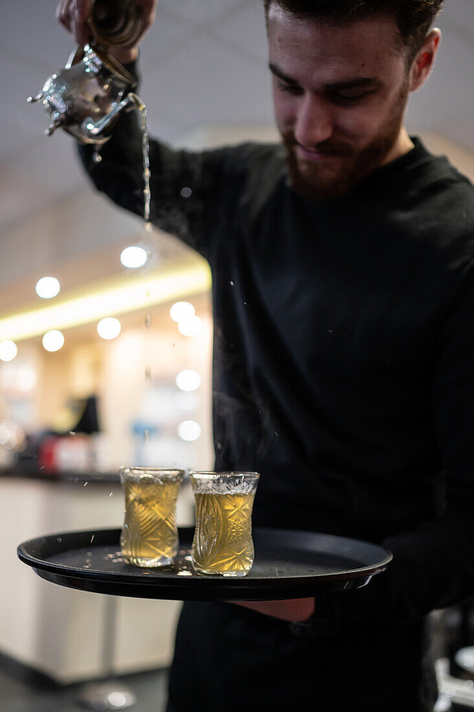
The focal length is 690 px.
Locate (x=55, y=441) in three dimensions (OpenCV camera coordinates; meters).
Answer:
(-1.13, 0.53, 4.27)

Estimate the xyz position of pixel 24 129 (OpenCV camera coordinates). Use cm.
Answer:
(-113, -120, 364)

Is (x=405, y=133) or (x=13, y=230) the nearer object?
(x=405, y=133)

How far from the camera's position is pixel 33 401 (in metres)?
9.38

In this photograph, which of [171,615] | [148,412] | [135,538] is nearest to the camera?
[135,538]

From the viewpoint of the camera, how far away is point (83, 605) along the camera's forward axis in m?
3.38

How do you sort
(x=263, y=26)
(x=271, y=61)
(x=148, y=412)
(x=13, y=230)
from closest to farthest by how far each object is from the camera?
(x=271, y=61)
(x=263, y=26)
(x=13, y=230)
(x=148, y=412)

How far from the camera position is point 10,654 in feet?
11.6

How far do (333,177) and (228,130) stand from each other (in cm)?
273

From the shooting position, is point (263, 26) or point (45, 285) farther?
point (45, 285)

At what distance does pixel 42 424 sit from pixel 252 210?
8.32 meters

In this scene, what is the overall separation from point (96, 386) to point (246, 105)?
5.46 metres

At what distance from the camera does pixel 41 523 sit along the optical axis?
3.59 metres

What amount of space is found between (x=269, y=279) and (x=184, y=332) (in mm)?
5297

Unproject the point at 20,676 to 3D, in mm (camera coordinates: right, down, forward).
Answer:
(-1083, 1601, 3426)

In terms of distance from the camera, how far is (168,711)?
1.15m

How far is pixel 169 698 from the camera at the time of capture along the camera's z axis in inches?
45.2

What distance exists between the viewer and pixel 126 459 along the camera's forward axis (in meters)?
7.57

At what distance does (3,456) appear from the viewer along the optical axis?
7.48 m

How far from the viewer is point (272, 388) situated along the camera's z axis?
3.51ft

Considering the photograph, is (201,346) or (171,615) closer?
(171,615)

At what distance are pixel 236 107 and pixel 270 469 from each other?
2.78m

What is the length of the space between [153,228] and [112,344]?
6.37 metres
